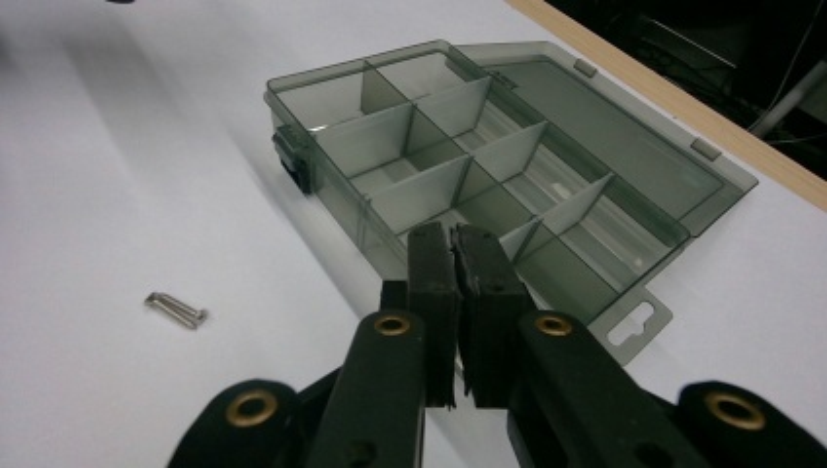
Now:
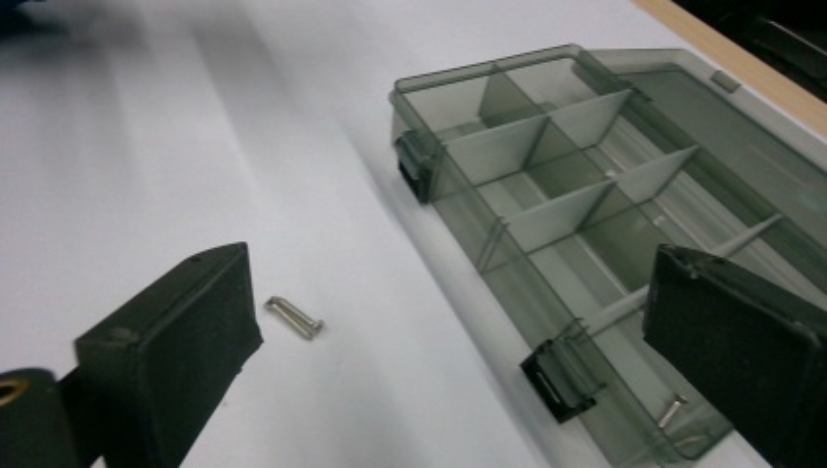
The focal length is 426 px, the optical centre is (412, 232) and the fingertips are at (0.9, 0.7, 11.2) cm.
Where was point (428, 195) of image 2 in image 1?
[309, 186]
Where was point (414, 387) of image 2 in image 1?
[298, 360]
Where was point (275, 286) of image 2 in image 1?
[157, 283]
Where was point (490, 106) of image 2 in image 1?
[370, 101]
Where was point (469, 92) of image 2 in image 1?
[345, 89]
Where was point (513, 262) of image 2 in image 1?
[380, 234]
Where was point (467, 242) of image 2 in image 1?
[347, 225]
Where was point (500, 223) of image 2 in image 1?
[364, 200]
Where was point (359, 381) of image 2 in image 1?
[244, 361]
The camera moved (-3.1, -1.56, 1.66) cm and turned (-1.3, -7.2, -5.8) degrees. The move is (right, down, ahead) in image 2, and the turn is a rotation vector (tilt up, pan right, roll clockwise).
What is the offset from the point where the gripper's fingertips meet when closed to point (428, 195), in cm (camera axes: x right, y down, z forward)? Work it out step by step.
Match in image 1: (309, 186)
Lens distortion: small
Corrected for the turn = (309, 186) rotated by (1.3, 7.2, 5.8) degrees = (369, 170)
Parallax in x = 369 − 428 = -59 px
Pixels from centre = 369 − 412 = -43 px
Depth = (focal length × move right − pixels from centre × move ahead) / parallax = (426 × (-3.1) − (-43) × 1.66) / (-59) = (-1320.6 − (-71.38)) / (-59) = -1249.22 / (-59) = 21.2 cm
Right of the camera = (x − centre x) × depth / focal length = (428 − 412) × 21.2 / 426 = 0.8 cm
Down from the camera = (y − centre y) × depth / focal length = (195 − 232) × 21.2 / 426 = -1.8 cm
Offset = (right, down, depth) − fingertips = (0.8, -1.8, 21.2) − (0.9, 0.7, 11.2) = (-0.1, -2.5, 10.0) cm
If I closed now, would that point be between the fingertips? no
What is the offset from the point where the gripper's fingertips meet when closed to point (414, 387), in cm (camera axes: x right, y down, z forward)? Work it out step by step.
Match in image 1: (298, 360)
Lens distortion: small
Corrected for the turn = (298, 360) rotated by (1.3, 7.2, 5.8) degrees = (343, 337)
Parallax in x = 343 − 414 = -71 px
Pixels from centre = 343 − 412 = -69 px
Depth = (focal length × move right − pixels from centre × move ahead) / parallax = (426 × (-3.1) − (-69) × 1.66) / (-71) = (-1320.6 − (-114.54)) / (-71) = -1206.06 / (-71) = 17.0 cm
Right of the camera = (x − centre x) × depth / focal length = (414 − 412) × 17.0 / 426 = 0.1 cm
Down from the camera = (y − centre y) × depth / focal length = (387 − 232) × 17.0 / 426 = 6.2 cm
Offset = (right, down, depth) − fingertips = (0.1, 6.2, 17.0) − (0.9, 0.7, 11.2) = (-0.8, 5.5, 5.8) cm
If I closed now, would that point be between the fingertips? no
